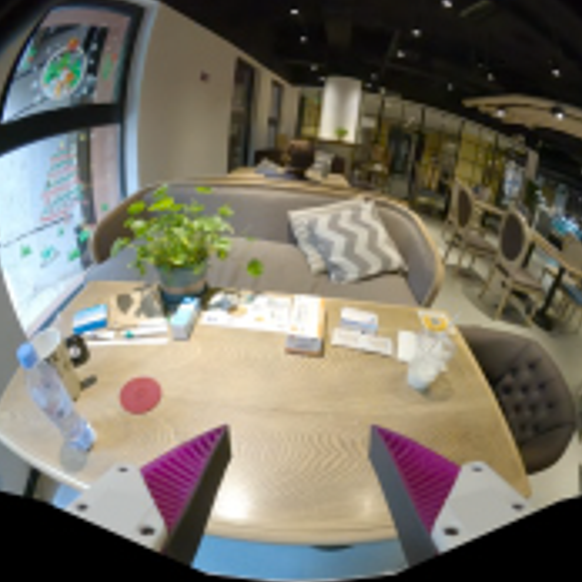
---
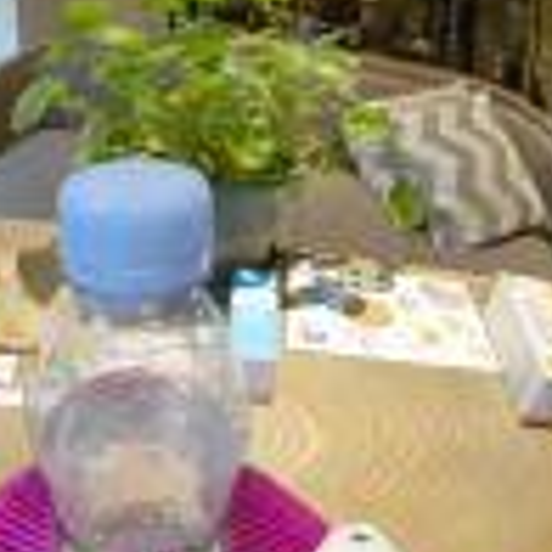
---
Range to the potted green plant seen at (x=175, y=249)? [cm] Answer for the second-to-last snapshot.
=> about 63.3 cm
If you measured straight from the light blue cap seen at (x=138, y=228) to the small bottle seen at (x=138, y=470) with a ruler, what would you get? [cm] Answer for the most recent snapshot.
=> about 4.9 cm
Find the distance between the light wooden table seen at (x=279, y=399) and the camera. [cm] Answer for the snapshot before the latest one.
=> about 50.9 cm
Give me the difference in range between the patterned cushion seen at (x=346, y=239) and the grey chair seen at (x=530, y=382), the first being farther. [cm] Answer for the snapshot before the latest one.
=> about 68.5 cm
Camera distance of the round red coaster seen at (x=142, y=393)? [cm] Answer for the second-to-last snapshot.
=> about 48.3 cm
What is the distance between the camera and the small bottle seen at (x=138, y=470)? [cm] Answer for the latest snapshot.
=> about 9.1 cm
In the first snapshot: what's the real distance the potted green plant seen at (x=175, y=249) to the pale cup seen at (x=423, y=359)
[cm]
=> about 59.1 cm
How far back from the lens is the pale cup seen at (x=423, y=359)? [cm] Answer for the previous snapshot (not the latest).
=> about 54.1 cm
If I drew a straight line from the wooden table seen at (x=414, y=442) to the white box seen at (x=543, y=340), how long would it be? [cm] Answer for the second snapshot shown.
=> about 15.3 cm
